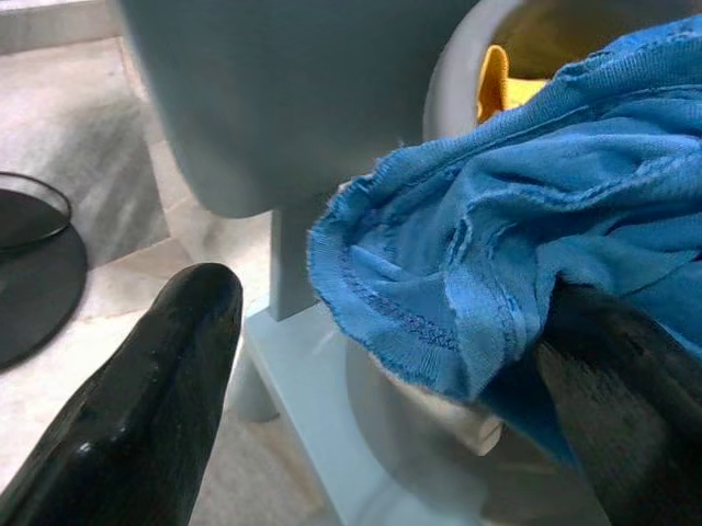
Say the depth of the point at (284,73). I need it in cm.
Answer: 23.4 centimetres
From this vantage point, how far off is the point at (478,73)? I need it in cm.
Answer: 15.9 centimetres
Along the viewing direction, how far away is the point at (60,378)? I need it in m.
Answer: 0.641 metres
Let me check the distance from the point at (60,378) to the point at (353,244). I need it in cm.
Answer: 70.5 centimetres
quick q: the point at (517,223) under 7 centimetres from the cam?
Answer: nope
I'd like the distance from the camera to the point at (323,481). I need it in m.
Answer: 0.402 metres
